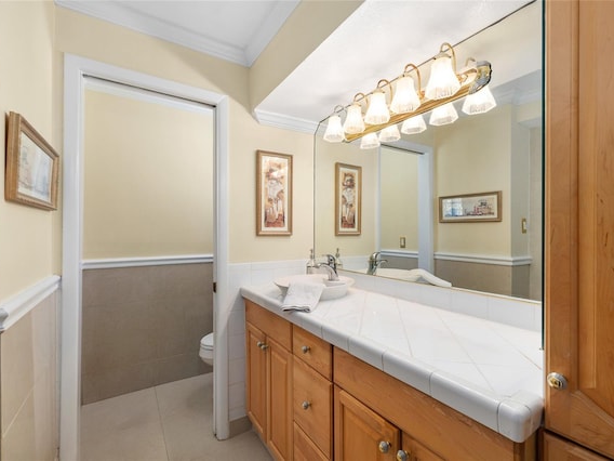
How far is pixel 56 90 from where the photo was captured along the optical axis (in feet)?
4.72

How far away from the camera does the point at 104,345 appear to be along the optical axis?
2.21m

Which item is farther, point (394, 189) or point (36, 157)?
point (394, 189)

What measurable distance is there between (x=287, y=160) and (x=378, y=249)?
0.88 m

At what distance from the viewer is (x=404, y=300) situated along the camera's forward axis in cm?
148

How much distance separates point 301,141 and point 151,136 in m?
1.28

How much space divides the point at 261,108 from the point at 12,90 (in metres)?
1.20

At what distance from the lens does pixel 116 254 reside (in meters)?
2.27

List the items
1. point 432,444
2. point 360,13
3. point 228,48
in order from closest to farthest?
point 432,444 → point 360,13 → point 228,48

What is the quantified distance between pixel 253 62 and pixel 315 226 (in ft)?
3.78

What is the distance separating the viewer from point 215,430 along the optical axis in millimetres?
1826

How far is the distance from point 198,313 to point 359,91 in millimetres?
2147

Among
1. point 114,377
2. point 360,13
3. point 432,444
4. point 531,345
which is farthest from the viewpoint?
point 114,377

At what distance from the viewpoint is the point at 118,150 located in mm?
2304

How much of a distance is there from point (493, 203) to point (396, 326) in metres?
0.62

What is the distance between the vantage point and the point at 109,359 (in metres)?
2.22

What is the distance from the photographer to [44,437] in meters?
1.24

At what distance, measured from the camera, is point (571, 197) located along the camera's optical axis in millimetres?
531

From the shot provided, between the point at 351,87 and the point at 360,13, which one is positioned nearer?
the point at 360,13

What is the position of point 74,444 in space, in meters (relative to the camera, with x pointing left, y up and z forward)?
(1.15, -1.06, 1.48)

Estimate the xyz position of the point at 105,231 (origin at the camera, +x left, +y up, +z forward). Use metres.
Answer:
(1.52, 0.00, 2.25)

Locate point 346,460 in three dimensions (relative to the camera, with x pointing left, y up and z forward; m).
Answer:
(-0.14, -0.80, 1.01)

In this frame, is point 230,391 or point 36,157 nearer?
point 36,157
